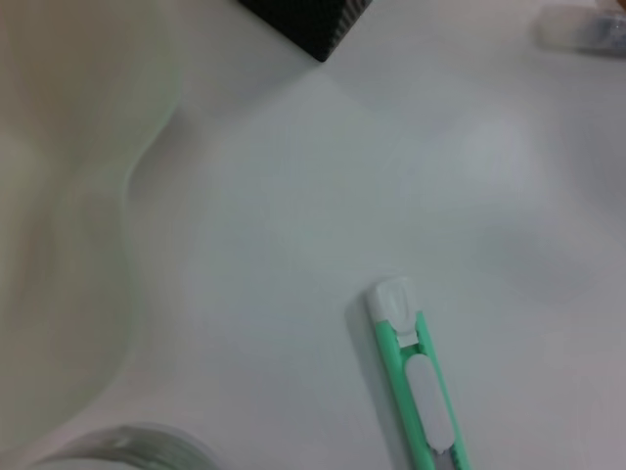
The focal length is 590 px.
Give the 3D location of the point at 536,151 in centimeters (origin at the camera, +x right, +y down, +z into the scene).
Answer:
(8.4, -3.2, 21.9)

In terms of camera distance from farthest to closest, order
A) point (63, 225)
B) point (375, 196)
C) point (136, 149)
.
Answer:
point (375, 196) > point (63, 225) > point (136, 149)

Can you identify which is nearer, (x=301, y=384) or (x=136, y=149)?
(x=136, y=149)

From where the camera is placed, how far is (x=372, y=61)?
0.218 m

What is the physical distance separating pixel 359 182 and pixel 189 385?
8.8cm

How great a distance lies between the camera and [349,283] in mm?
200

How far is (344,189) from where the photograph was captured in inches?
8.12

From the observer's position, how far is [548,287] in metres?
0.209

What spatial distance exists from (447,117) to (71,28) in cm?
12.8

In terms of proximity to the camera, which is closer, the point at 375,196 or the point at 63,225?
the point at 63,225

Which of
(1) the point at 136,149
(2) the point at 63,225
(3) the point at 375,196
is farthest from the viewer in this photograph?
(3) the point at 375,196

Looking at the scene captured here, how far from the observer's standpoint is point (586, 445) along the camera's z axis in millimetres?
200

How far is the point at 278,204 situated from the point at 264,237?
13mm

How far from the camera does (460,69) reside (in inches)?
8.74

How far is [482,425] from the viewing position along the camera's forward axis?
0.196 m

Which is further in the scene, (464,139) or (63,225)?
(464,139)

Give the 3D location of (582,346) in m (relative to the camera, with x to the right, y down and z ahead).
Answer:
(0.095, 0.037, 0.207)

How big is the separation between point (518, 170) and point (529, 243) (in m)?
0.027

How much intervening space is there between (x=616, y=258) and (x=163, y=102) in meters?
0.165

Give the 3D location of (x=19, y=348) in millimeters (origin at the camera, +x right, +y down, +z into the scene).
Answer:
(-82, 31, 171)

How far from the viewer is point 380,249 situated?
8.02 inches

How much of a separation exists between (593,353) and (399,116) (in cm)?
10.6

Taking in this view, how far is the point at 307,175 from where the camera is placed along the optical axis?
0.674 ft
